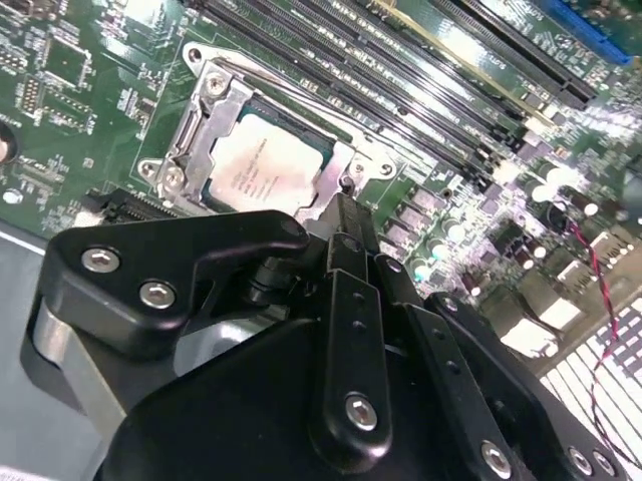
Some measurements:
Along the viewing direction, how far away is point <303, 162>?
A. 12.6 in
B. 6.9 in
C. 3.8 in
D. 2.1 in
B.
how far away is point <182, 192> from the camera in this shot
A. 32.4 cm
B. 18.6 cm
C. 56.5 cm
B.
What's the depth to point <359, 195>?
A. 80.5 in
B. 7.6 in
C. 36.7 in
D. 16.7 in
B.
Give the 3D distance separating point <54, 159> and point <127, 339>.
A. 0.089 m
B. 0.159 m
B.
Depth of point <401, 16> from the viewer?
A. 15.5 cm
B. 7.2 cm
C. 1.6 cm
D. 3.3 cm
A.
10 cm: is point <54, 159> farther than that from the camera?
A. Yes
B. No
A.
